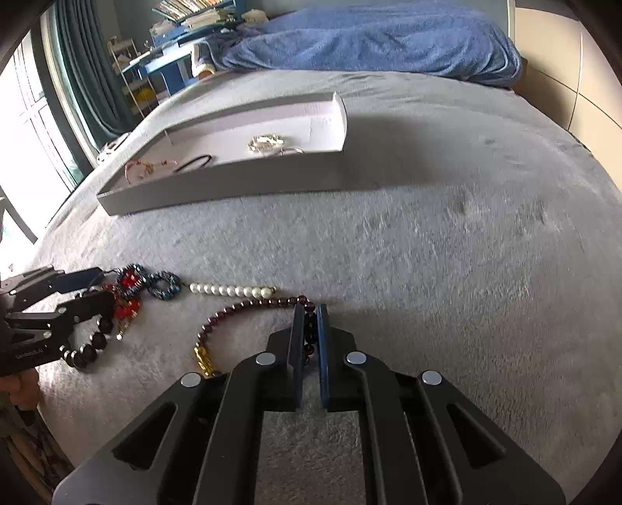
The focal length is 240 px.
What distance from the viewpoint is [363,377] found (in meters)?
0.070

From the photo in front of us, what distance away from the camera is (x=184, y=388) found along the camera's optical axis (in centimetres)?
6.1

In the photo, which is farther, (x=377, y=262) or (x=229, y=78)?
(x=229, y=78)

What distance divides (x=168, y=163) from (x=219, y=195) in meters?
0.156

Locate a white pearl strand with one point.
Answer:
(229, 289)

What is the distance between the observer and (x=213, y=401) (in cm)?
6.4

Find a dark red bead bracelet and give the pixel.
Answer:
(233, 310)

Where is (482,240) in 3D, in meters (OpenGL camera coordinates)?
(0.127, 0.010, -0.140)

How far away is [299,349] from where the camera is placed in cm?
8.7

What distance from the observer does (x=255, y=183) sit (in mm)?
188

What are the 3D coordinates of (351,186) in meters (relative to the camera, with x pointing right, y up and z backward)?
(0.036, 0.057, -0.193)

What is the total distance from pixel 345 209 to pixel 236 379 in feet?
0.459

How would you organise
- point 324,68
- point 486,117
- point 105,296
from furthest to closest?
point 324,68, point 486,117, point 105,296

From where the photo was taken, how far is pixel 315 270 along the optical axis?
146 millimetres

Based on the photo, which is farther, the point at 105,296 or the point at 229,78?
the point at 229,78

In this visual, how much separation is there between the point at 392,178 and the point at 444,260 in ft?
0.306

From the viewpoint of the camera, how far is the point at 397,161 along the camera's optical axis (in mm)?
212

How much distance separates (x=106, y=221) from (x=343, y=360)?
0.330 metres

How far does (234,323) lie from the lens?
12.9 centimetres
